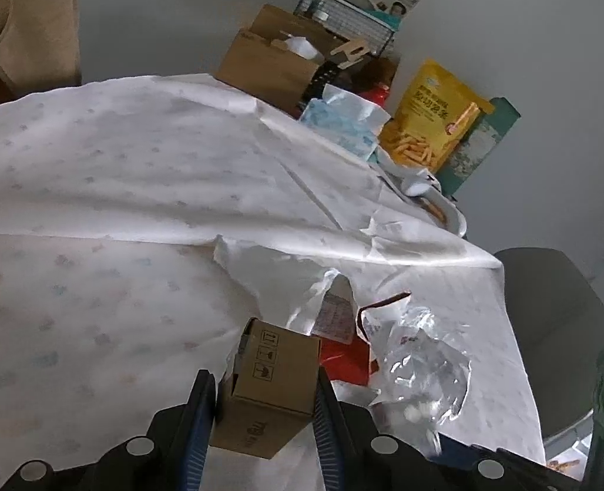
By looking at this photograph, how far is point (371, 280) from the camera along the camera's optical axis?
34.0 cm

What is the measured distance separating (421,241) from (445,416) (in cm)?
29.6

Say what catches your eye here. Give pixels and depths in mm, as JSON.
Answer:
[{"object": "small cardboard box", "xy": [268, 387], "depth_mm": 105}]

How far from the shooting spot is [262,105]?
1.712ft

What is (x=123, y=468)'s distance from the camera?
0.191ft

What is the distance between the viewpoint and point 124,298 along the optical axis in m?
0.175

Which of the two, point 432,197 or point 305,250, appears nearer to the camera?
point 305,250

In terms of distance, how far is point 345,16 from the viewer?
2.660 ft

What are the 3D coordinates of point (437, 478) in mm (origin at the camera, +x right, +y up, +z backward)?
(33, -51, -66)

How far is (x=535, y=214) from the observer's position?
1.066 m

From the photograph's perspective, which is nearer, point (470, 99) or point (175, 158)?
point (175, 158)

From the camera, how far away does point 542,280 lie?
76.3 centimetres

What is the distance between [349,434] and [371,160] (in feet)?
2.118

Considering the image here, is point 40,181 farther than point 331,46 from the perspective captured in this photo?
No

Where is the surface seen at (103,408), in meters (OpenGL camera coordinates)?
(-0.084, -0.069, -0.126)

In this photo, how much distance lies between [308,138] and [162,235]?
0.381 meters

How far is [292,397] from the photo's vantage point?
0.344ft

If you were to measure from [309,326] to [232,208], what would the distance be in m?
0.126
